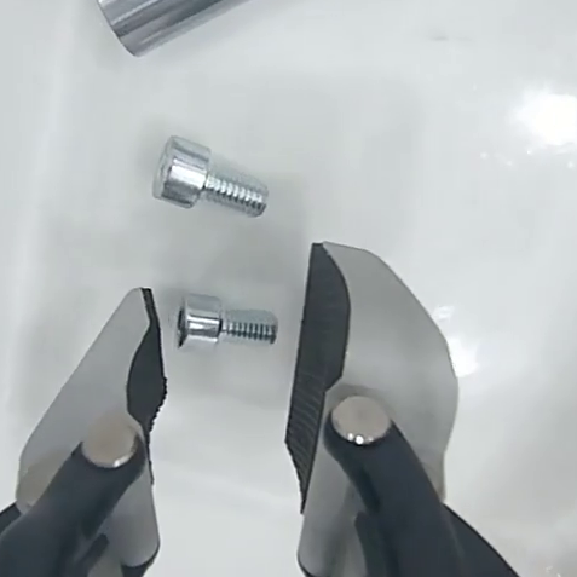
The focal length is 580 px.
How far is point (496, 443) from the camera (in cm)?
17.6
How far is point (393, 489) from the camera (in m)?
0.077
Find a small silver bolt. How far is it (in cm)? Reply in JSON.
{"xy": [186, 176], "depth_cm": 13.4}
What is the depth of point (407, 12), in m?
0.127
